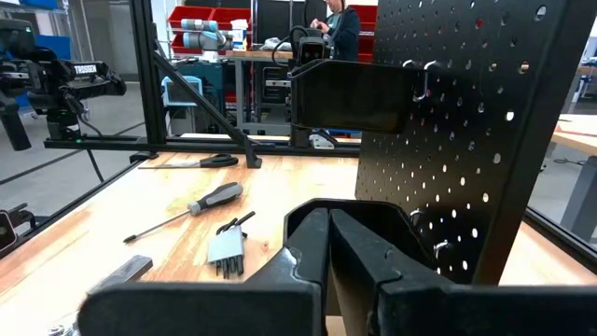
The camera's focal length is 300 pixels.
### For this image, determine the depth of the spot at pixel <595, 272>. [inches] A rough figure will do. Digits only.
15

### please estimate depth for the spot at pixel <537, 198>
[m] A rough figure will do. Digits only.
2.30

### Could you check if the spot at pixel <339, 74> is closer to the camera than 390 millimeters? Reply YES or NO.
YES.

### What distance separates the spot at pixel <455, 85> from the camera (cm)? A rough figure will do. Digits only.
20

